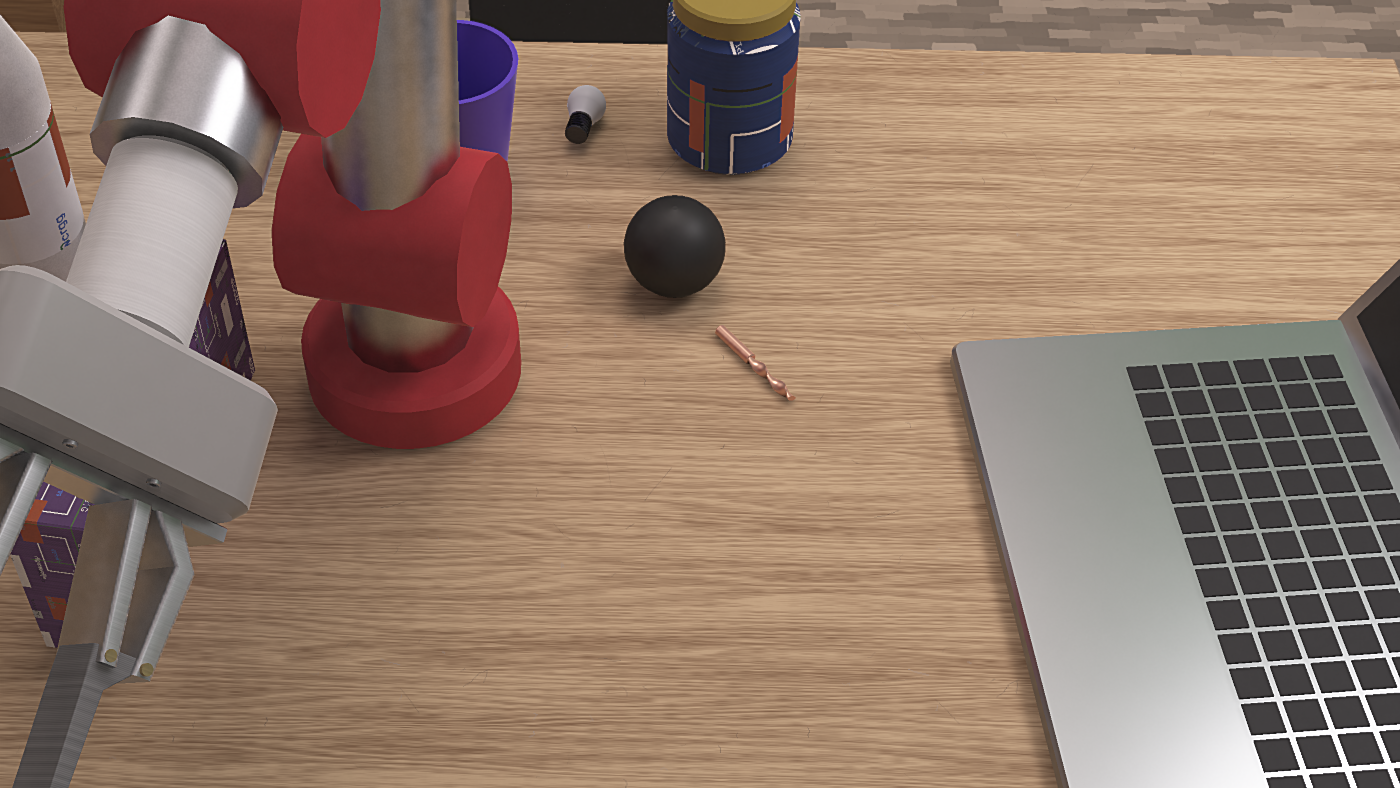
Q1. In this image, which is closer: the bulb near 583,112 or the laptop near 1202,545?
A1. the laptop

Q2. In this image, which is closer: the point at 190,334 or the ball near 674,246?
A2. the point at 190,334

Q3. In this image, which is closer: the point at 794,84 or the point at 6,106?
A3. the point at 6,106

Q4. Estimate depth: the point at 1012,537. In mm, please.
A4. roughly 922 mm

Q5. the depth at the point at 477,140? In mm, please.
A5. roughly 1057 mm

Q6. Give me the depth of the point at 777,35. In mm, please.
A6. roughly 1055 mm

